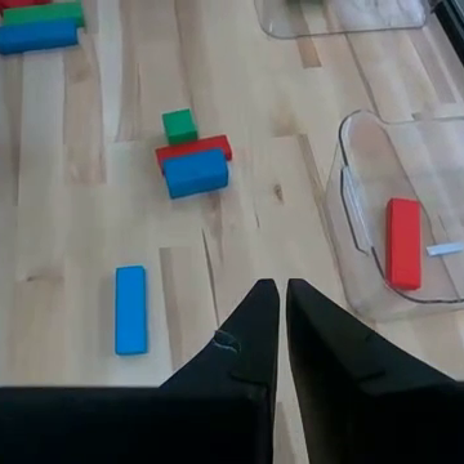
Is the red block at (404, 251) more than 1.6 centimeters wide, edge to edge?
Yes
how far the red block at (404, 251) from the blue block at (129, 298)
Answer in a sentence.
It comes to 25.5 centimeters.
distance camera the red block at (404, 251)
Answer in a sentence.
It's about 39.4 centimeters away.
